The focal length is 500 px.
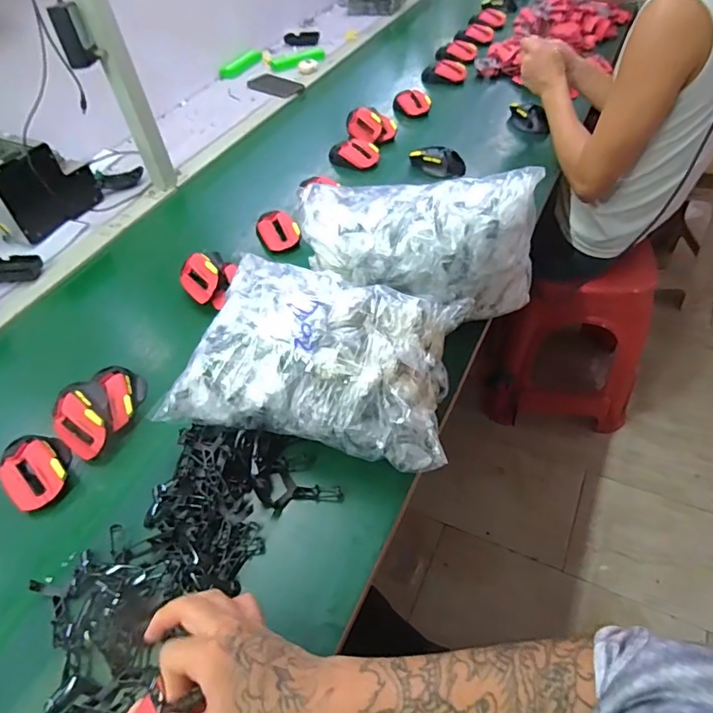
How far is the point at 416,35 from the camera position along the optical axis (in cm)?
169.5

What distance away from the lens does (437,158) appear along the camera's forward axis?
3.229ft

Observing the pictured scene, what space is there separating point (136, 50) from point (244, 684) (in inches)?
51.31

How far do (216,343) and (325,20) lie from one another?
1.503m

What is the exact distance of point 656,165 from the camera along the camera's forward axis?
2.910 feet

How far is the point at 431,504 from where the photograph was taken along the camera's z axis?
49.42 inches

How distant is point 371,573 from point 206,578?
170mm

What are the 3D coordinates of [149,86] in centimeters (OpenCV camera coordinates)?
(-49.1, -63.7, 122.0)

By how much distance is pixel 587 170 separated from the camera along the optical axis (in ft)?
2.937

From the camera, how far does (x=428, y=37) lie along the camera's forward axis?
176.4 cm

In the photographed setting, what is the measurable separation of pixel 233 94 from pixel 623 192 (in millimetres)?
976

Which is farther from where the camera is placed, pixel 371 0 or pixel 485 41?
pixel 371 0

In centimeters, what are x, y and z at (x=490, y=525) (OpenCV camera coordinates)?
(33.9, 43.1, 123.9)

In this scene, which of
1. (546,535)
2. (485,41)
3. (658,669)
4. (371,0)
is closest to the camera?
(658,669)

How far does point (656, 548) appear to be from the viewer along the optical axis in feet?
3.760

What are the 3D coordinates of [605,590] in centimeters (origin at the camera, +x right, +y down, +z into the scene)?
(57.0, 53.9, 111.4)

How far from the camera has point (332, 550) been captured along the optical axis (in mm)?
542

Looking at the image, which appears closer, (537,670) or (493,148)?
(537,670)

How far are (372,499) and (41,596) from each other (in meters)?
0.357

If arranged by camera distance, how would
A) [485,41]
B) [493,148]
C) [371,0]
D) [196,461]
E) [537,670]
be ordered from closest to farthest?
[537,670] → [196,461] → [493,148] → [485,41] → [371,0]

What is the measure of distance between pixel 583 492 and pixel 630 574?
0.216m

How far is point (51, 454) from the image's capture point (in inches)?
23.70
